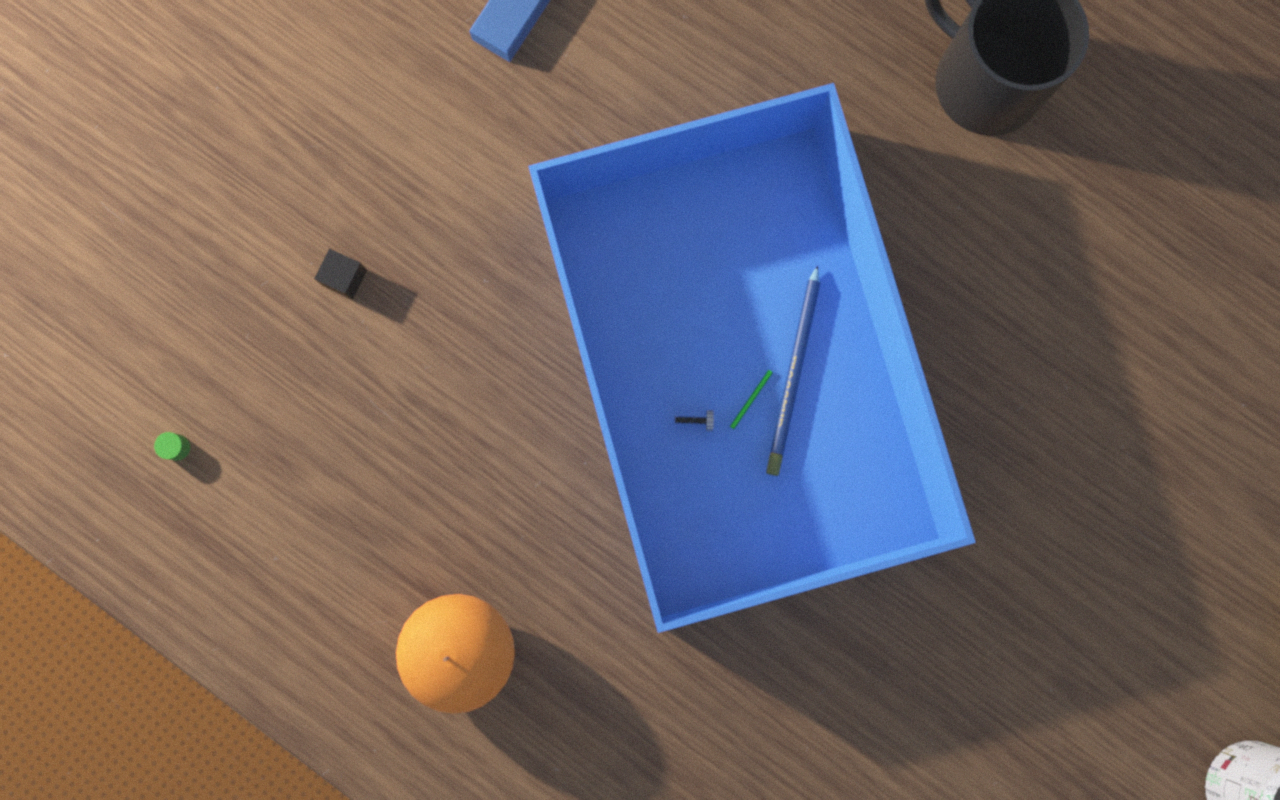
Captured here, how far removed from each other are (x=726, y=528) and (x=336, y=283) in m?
0.306

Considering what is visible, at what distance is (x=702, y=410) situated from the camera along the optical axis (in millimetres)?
845

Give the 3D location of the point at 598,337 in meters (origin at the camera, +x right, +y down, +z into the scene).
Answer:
(-0.028, -0.042, 0.851)

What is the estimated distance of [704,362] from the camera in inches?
33.42

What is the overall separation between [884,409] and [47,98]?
2.018 feet

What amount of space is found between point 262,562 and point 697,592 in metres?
0.290

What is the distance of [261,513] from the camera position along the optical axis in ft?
2.758

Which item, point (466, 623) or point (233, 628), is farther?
point (233, 628)

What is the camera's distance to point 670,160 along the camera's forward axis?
84.9 cm

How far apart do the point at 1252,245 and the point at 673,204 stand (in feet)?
1.302

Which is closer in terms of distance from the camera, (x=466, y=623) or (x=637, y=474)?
(x=466, y=623)

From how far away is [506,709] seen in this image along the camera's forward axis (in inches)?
32.51

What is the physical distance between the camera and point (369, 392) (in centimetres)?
85.0

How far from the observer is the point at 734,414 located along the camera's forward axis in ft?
2.772

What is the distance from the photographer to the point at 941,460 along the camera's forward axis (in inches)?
30.43

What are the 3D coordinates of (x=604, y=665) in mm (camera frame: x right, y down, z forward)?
(-23, 175, 829)

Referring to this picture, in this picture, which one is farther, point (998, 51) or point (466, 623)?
point (998, 51)
